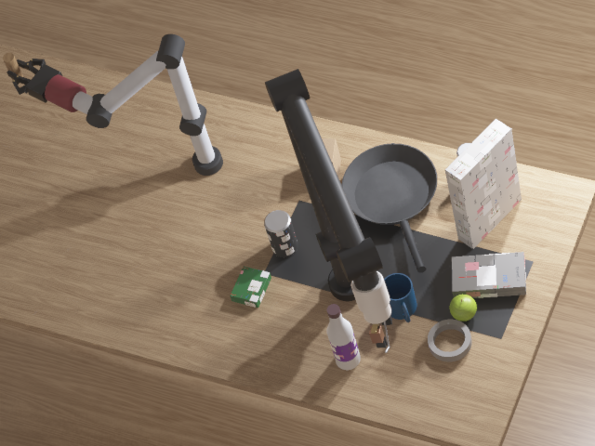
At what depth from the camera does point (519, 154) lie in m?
6.40

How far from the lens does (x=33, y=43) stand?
6956mm

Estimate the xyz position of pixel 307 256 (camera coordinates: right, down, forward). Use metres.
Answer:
(0.024, 0.084, 5.272)

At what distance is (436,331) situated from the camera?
16.636ft

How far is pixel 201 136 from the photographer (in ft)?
17.53

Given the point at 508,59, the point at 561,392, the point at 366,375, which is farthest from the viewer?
the point at 508,59

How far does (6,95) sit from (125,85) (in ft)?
2.33

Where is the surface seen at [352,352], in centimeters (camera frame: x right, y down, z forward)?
(13.0, 30.5, 502.5)

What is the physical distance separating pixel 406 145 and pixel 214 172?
1.640ft

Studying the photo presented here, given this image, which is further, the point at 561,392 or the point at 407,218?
the point at 561,392

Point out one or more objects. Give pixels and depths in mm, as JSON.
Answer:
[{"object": "mug", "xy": [401, 296], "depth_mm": 5159}, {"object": "bottle", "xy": [342, 339], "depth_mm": 4962}]

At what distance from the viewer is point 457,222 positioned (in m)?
5.15

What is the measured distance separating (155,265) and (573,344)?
1.34 meters

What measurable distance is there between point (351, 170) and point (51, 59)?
3.120ft

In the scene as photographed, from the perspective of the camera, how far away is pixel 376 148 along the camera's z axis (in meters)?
5.37

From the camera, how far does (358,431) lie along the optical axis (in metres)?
5.97

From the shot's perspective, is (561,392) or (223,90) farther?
(223,90)

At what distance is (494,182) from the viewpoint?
5.09 metres
